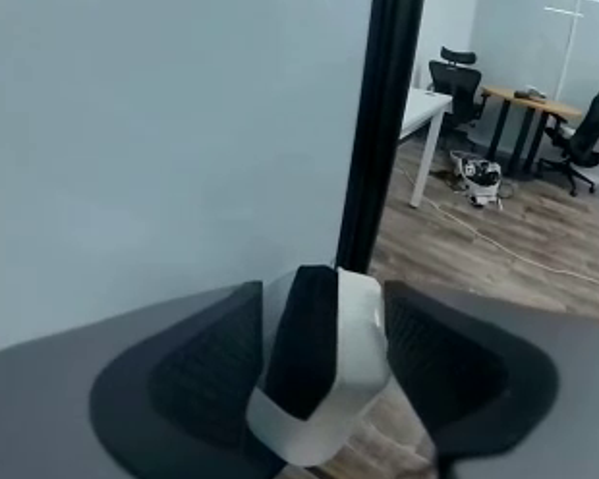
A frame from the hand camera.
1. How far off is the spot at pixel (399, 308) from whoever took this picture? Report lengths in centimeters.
9.9 centimeters
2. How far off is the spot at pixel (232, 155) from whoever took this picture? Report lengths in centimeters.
8.8 centimeters
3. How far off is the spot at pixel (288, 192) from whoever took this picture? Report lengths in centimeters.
12.3 centimeters
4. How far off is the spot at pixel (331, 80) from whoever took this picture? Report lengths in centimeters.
10.7 centimeters
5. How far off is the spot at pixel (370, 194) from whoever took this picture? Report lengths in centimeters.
19.0 centimeters
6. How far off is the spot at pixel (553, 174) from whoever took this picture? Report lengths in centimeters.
244.6 centimeters
